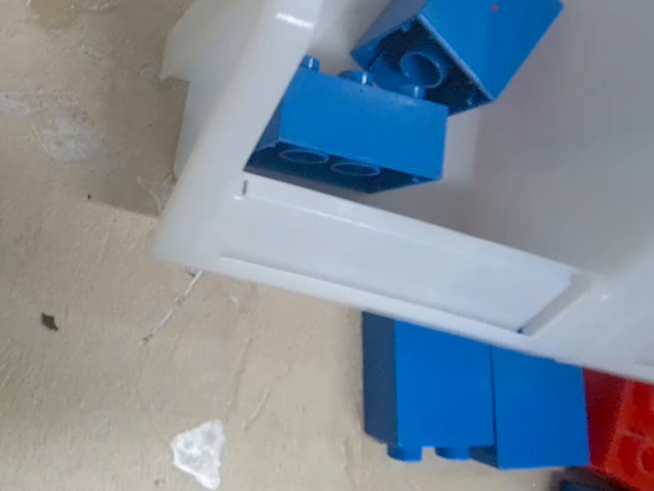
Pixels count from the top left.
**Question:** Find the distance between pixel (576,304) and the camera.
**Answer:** 19.4cm.

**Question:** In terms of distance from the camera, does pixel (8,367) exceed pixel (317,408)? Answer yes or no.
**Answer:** No.

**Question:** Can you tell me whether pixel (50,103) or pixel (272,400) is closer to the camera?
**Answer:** Pixel (50,103).

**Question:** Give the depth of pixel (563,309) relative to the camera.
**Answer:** 19.5cm.

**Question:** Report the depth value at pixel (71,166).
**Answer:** 16.7cm.

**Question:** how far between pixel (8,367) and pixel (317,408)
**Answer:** 9.2cm.

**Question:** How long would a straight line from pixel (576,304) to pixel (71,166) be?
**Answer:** 13.7cm.

